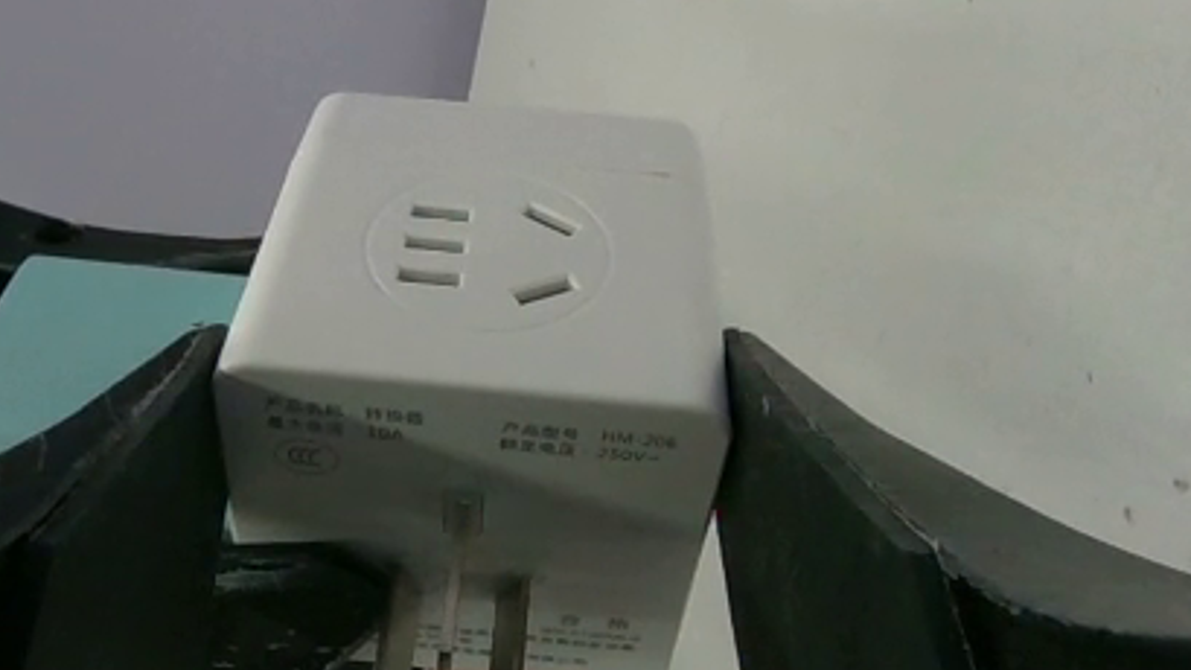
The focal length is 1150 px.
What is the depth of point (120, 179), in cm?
65.6
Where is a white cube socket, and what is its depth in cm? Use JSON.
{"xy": [470, 388], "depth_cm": 12.5}
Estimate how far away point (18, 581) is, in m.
0.08
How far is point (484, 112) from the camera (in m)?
0.17
